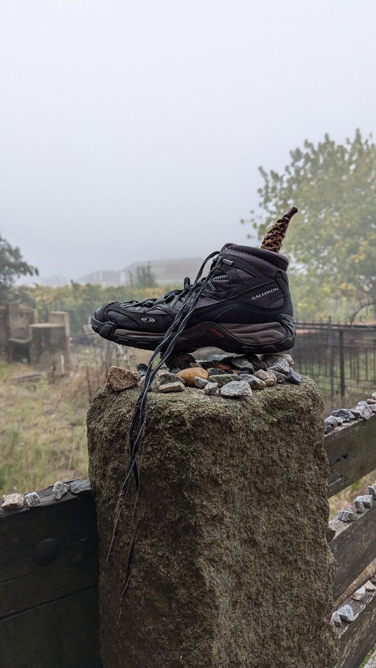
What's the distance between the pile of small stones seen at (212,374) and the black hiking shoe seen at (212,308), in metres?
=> about 0.098 m
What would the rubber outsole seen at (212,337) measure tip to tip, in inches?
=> about 11.6 in
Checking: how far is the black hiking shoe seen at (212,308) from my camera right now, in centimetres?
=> about 67.8 cm
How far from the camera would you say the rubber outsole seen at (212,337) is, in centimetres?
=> about 68.9 cm
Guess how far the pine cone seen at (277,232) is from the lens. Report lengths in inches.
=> about 29.4 in
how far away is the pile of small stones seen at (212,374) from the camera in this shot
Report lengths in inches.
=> about 27.4 in
